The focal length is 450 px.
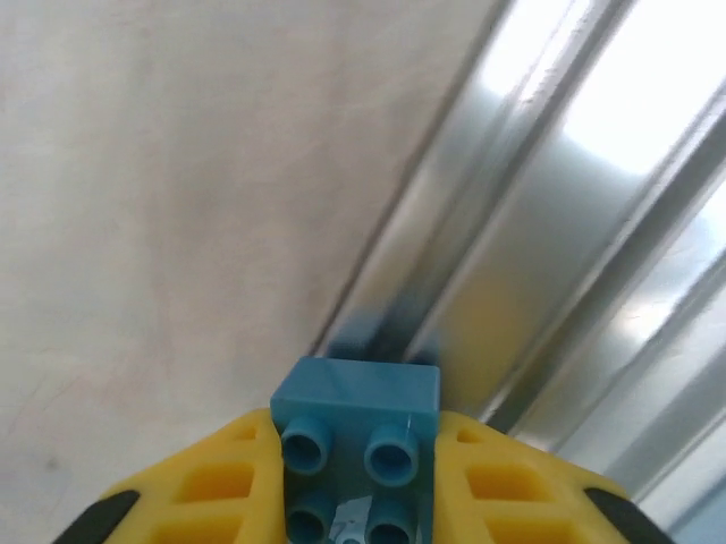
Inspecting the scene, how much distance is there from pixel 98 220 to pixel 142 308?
2.4 cm

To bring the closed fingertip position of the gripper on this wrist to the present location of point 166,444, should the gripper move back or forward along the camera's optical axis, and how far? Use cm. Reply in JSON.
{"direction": "forward", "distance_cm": 3.1}

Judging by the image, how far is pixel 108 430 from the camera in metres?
0.13

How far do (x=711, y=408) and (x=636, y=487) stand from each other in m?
0.02

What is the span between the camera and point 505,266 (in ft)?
0.30

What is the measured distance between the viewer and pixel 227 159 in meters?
0.10

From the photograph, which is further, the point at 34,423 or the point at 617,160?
the point at 34,423

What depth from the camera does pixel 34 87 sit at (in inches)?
3.97

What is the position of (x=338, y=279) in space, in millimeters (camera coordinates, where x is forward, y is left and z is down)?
(99, 4, 1)

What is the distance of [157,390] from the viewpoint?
0.390ft

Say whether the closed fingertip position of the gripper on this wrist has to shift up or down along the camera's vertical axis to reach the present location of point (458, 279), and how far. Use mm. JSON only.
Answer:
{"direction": "up", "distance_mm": 34}

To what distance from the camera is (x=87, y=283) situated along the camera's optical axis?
11.3 cm

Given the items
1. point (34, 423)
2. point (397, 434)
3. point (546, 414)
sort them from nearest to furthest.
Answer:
point (397, 434) < point (546, 414) < point (34, 423)

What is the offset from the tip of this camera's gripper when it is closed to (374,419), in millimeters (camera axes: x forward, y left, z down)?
(-13, -3, -9)

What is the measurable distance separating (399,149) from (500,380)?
0.06 m

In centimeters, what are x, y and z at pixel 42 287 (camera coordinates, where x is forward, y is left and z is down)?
(11.7, 8.3, 0.4)

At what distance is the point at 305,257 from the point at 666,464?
0.09 meters

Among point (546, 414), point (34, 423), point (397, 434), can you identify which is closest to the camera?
point (397, 434)

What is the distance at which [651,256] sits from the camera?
0.09 m

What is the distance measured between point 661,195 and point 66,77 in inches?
4.98

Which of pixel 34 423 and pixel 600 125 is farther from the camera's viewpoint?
pixel 34 423

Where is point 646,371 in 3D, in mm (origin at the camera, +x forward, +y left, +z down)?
(92, -60, 20)

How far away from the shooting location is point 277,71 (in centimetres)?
8.9

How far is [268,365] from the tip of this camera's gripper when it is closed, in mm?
31

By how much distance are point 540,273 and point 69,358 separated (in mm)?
123

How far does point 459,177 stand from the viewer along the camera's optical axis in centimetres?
8.8

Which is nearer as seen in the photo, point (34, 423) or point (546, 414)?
point (546, 414)
